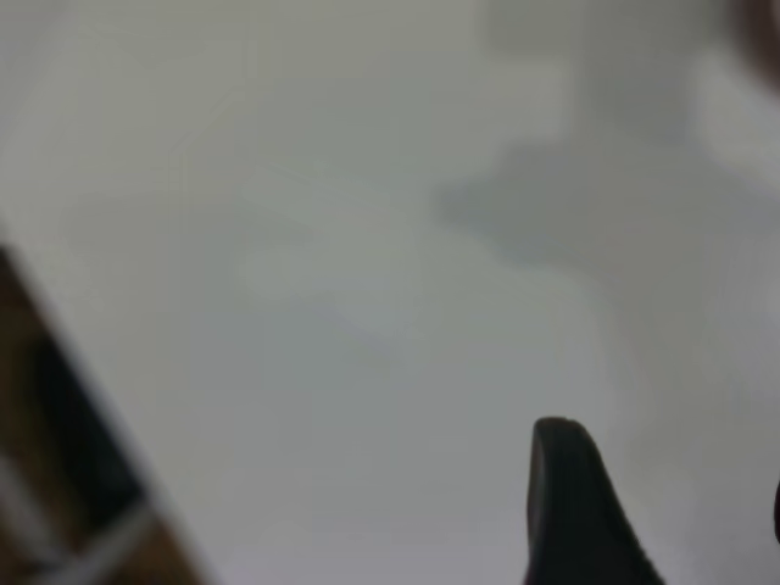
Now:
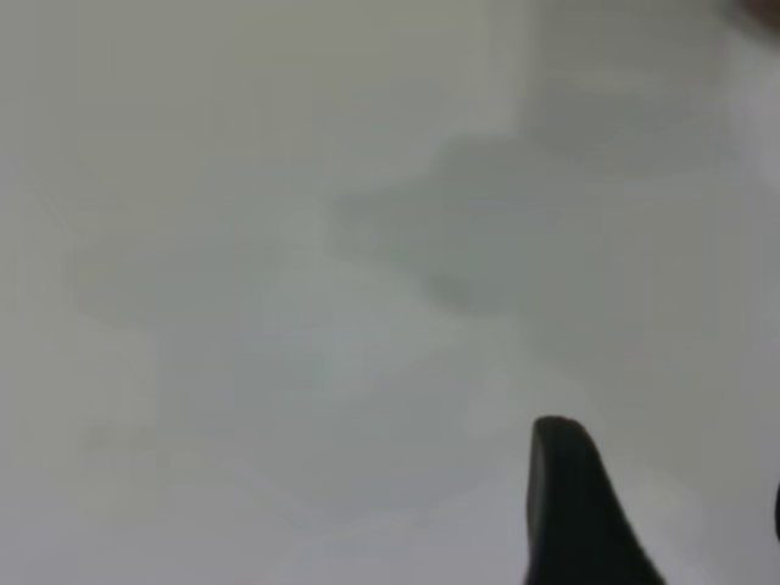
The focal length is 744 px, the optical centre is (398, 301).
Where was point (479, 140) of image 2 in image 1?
[586, 99]
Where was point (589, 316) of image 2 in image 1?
[612, 245]
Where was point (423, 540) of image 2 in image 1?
[433, 378]
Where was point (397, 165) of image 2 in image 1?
[526, 98]
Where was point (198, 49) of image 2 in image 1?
out of view
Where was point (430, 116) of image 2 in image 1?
[561, 72]
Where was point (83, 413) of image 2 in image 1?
[232, 204]
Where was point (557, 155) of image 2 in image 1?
[632, 126]
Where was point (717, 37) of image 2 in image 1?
[758, 83]
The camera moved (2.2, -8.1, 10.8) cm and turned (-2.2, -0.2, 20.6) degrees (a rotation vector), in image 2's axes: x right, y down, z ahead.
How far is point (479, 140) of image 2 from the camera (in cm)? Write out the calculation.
In image 1: (586, 99)
Lens distortion: small
With the camera's turn undone = (586, 99) rotated by (2.2, 0.2, -20.6) degrees = (502, 14)
Shift in y = 14 - 140 = -126 px
Pixels from centre = 14 - 301 = -287 px
Depth = (focal length · move down - pixels from centre · move ahead) / shift = (744 · (-8.1) - (-287) · 10.8) / (-126) = (-6026.4 - (-3099.6)) / (-126) = -2926.8 / (-126) = 23.2 cm
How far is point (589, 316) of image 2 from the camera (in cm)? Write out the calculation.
In image 1: (612, 245)
Lens distortion: small
With the camera's turn undone = (612, 245) rotated by (2.2, 0.2, -20.6) degrees = (577, 144)
Shift in y = 144 - 316 = -172 px
Pixels from centre = 144 - 301 = -157 px
Depth = (focal length · move down - pixels from centre · move ahead) / shift = (744 · (-8.1) - (-157) · 10.8) / (-172) = (-6026.4 - (-1695.6)) / (-172) = -4330.8 / (-172) = 25.2 cm
